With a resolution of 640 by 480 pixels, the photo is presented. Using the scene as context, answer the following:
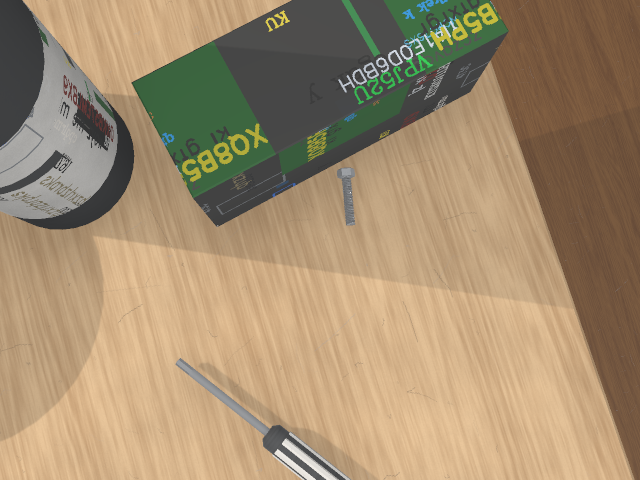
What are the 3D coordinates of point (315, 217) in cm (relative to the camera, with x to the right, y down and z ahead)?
(-0.3, -1.4, 45.3)

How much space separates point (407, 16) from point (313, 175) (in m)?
0.120

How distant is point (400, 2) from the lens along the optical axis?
0.374 metres

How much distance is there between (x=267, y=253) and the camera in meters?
0.450

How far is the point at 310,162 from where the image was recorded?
16.45 inches

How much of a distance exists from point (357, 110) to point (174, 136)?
0.090 meters

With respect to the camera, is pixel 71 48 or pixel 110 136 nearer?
pixel 110 136

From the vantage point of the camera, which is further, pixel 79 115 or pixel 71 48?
pixel 71 48

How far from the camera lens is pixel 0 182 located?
32.9 centimetres

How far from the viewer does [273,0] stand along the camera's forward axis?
0.472 metres

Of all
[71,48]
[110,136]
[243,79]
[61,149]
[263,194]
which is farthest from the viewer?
[71,48]

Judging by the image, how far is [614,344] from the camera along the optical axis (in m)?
1.206

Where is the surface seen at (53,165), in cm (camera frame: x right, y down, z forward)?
(-12.4, -3.5, 34.7)

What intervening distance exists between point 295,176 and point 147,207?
95mm

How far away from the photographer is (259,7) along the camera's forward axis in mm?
471

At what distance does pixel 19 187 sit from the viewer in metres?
0.345

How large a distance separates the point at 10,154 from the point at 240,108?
0.359 feet
